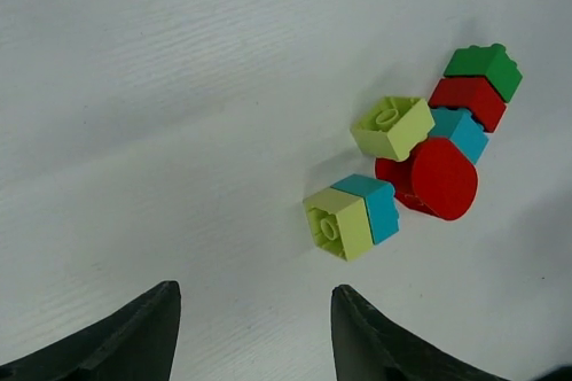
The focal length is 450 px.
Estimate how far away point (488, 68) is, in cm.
25.9
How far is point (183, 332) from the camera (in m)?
0.244
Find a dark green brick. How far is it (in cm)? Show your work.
Pixel: (473, 61)
Endpoints: (455, 52), (520, 80)
Apparent span = sqrt((520 - 455)^2 + (80 - 52)^2) = 71 px
Physical span: about 4.3 cm
Depth = focal length * physical span / apparent span = 450 * 4.3 / 71 = 27.3 cm
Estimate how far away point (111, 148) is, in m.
0.199
